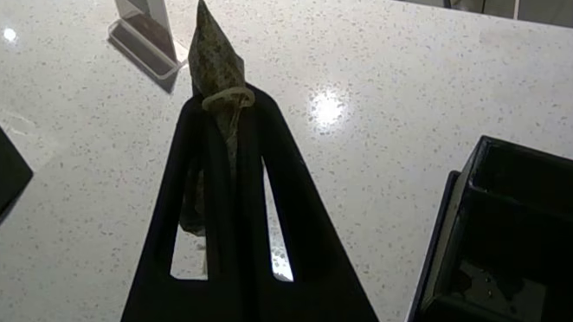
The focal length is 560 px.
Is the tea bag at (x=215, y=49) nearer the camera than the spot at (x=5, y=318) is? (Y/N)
Y
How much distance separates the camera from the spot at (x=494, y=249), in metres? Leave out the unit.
0.440
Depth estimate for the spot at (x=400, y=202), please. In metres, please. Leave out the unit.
0.502
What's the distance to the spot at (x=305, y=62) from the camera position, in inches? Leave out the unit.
22.7
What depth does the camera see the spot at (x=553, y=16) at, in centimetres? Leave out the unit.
82.8
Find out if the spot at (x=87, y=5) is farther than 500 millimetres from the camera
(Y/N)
Y
